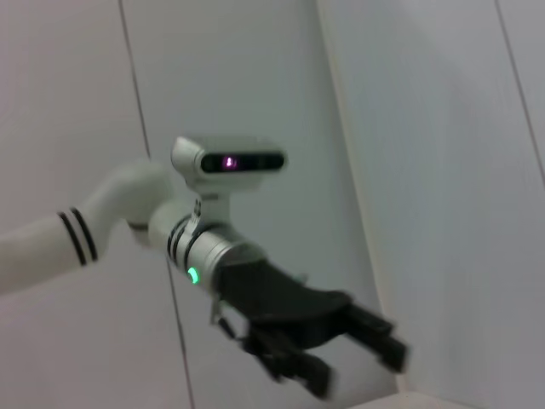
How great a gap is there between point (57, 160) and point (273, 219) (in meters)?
0.359

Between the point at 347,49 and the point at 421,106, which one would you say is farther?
the point at 347,49

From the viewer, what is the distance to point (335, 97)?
3.216ft

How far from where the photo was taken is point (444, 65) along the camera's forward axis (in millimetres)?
723

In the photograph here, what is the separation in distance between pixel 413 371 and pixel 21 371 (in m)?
0.631

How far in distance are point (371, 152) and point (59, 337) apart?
0.582 meters

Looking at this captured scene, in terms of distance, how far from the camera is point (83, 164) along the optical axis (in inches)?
31.10

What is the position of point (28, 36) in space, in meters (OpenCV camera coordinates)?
(-0.373, -0.253, 0.777)

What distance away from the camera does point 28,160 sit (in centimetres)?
76.1

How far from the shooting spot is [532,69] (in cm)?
59.4

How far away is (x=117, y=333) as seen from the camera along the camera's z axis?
78.0 cm

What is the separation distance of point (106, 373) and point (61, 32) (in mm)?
518

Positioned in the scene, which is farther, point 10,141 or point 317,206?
point 317,206

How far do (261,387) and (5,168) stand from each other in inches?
20.55

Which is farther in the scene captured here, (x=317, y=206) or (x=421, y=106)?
(x=317, y=206)

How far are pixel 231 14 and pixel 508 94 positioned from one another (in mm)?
499

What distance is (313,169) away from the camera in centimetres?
95.0

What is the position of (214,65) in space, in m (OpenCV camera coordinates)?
(-0.110, -0.242, 0.890)

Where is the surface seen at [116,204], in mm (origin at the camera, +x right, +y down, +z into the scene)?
(-163, -2, 522)

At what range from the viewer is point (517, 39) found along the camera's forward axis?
0.607 metres

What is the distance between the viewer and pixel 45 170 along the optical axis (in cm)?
76.8
